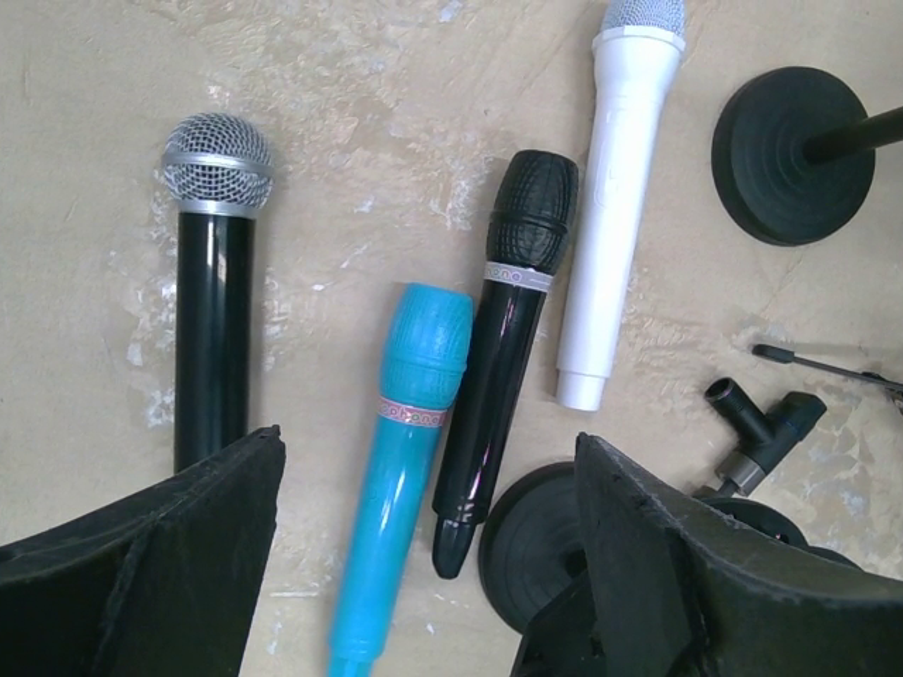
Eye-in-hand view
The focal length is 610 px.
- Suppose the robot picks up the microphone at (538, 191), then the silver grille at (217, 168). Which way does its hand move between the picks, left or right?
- Left
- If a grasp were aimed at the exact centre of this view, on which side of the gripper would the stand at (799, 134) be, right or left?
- Right
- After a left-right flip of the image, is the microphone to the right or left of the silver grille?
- Left
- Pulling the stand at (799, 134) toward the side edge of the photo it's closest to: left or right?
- Right
